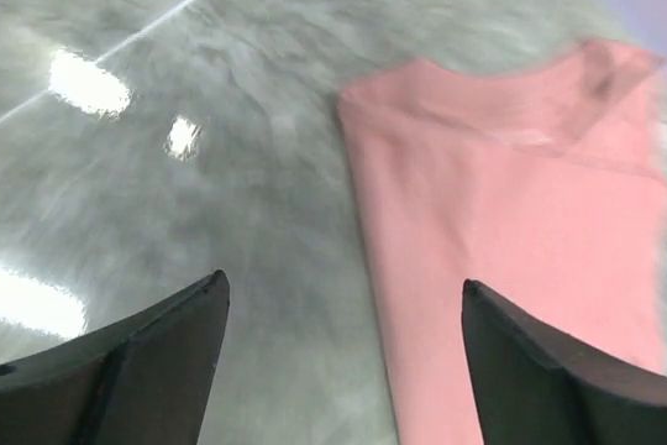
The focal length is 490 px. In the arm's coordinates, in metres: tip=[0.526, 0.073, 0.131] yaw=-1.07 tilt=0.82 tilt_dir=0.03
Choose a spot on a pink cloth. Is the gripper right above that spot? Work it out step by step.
Pink cloth: pixel (516, 183)
Going straight down, the gripper lands at: (253, 228)
Error right in the image ≈ 0.177 m
Error up in the image ≈ 0.019 m
Image right, in the arm's axes = (cos(yaw), sin(yaw)) = (cos(-1.07), sin(-1.07)) = (0.480, -0.877)
Image up, in the arm's axes = (-sin(yaw), cos(yaw)) = (0.877, 0.480)
Move = error right * image right + error up * image up = 0.177 * (0.480, -0.877) + 0.019 * (0.877, 0.480) = (0.102, -0.146) m
New position = tip + move = (0.526, 0.073) + (0.102, -0.146) = (0.628, -0.073) m
Length of the move = sqrt(0.102^2 + (-0.146)^2) = 0.178 m
Lined up (within 0.02 m)? 0.178 >= 0.02, so no
